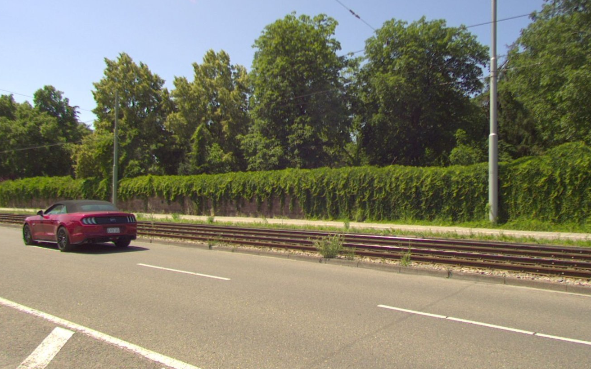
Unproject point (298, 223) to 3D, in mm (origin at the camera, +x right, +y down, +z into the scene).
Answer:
(158, 2070, 24569)

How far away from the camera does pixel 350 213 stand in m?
24.4

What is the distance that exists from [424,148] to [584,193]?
17.0 metres

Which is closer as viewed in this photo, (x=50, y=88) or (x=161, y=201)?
(x=161, y=201)

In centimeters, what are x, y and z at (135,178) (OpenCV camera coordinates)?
(-1431, -53, 4001)

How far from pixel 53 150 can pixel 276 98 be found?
146 ft

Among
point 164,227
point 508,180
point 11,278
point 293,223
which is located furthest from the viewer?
point 293,223

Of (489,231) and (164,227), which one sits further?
(489,231)

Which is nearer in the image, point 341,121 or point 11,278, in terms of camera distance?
point 11,278

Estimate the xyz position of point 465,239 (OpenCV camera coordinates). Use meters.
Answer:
(5.84, 1.84, 15.48)

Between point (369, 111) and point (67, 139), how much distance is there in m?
55.7

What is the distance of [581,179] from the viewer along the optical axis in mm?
17696

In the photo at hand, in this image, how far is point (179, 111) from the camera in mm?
45239

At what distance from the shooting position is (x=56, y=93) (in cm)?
6951

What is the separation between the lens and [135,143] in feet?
137

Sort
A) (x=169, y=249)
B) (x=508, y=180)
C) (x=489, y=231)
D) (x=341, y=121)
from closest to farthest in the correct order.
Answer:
(x=169, y=249), (x=489, y=231), (x=508, y=180), (x=341, y=121)

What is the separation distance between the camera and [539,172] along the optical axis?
1862cm

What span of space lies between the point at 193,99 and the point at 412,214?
1062 inches

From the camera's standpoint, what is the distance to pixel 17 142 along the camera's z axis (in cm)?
5850

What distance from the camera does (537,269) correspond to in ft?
30.0

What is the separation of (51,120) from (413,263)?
217 feet

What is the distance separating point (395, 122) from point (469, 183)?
1026cm

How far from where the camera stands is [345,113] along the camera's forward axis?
31008 millimetres
